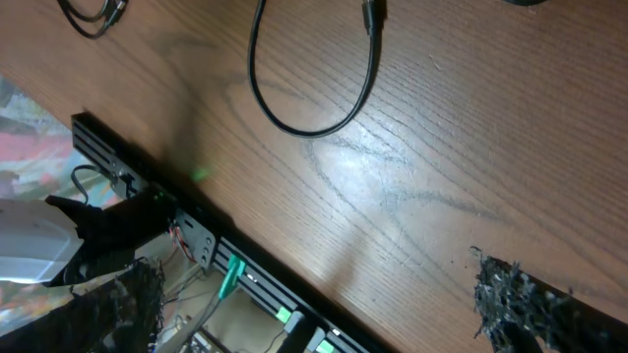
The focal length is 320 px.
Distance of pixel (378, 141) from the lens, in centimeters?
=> Roughly 27.5 centimeters.
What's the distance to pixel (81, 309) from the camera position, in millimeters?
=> I'd estimate 69 millimeters.
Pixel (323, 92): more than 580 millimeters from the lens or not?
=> nope
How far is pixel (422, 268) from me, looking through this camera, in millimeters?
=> 302 millimeters.
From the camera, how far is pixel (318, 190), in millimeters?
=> Roughly 325 millimeters from the viewpoint.
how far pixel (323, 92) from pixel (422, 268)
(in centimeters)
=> 18.8 centimeters or so.
